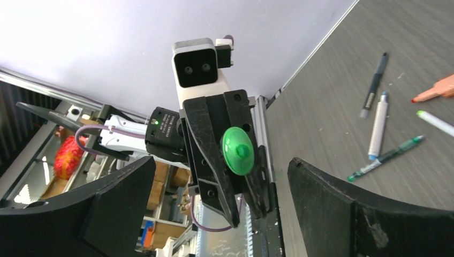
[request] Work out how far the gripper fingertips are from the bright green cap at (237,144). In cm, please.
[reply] 1.6 cm
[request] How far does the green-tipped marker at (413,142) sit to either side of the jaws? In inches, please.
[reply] Right by 10.1 in
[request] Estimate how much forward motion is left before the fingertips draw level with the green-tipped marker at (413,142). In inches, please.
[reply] 4.0 in
